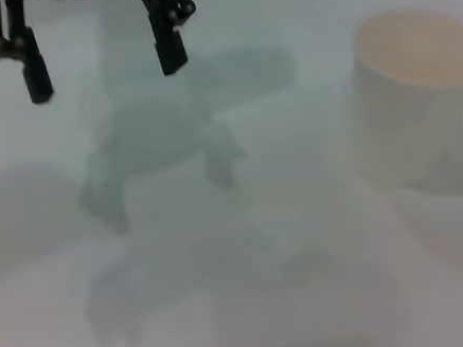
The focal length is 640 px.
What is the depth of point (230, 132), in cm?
43.8
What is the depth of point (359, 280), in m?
0.351
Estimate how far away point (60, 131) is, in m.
0.440
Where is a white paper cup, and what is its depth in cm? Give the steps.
Position in the image: (394, 130)
Edge pixels: (410, 182), (424, 10)
Size in pixels = √((424 - 410)² + (182 - 10)²) = 173 px
True size ≈ 10.6 cm
Depth = focal length × true size / size in pixels = 640 × 10.6 / 173 = 39.2 cm
